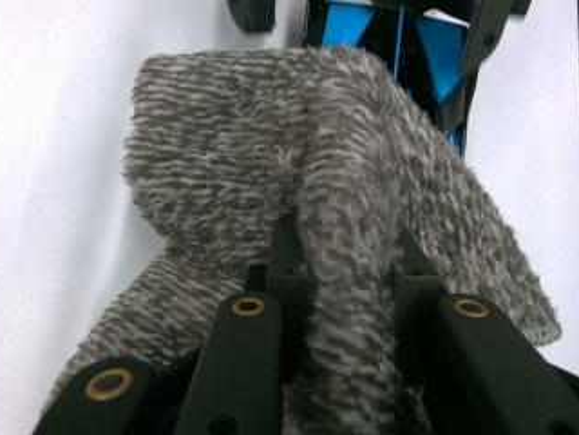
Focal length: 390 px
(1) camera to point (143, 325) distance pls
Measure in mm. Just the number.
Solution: 93
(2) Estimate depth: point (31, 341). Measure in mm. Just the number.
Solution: 145
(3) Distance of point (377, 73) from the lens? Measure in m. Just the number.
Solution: 0.089
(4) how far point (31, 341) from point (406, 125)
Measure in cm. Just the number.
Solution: 14.8
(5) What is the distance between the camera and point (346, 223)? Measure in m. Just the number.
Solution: 0.074
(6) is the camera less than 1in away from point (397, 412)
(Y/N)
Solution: N
